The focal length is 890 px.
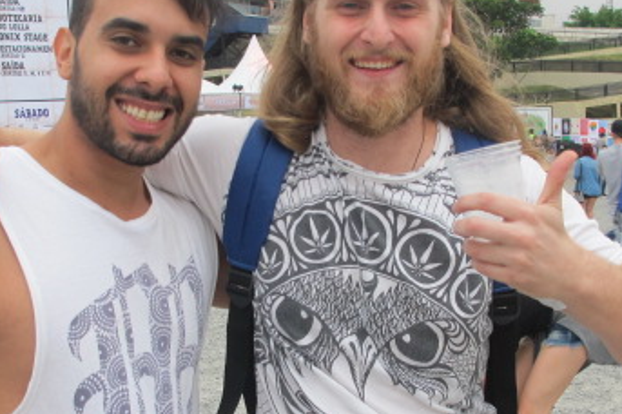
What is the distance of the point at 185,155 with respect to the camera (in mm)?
2086

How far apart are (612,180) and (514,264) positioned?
34.4 feet

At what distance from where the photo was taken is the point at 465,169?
142 cm

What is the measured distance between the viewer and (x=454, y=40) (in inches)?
88.1

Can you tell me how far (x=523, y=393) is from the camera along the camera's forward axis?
13.4 ft

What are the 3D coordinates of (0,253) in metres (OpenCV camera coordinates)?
(-0.55, 0.08, 1.57)

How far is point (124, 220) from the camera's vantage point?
1.79 meters

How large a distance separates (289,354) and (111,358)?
40 cm

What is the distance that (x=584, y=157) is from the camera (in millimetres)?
12990

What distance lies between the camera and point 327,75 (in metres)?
1.96

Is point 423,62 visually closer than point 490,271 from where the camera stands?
No

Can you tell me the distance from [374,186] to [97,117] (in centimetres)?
59

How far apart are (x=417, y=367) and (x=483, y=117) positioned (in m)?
0.64

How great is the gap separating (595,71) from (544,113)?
43544 mm

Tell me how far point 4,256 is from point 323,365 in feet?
2.18

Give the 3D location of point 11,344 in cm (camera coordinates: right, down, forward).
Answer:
(-53, 24, 155)

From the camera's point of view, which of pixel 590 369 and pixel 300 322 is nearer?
pixel 300 322

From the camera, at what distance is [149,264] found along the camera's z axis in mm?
1773

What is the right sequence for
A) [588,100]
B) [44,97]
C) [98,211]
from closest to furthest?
[98,211], [44,97], [588,100]

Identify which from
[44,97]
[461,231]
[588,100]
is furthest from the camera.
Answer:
[588,100]

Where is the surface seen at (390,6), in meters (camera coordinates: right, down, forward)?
(0.17, -0.43, 1.93)

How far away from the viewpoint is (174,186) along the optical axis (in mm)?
2031

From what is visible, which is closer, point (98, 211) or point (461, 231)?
point (461, 231)
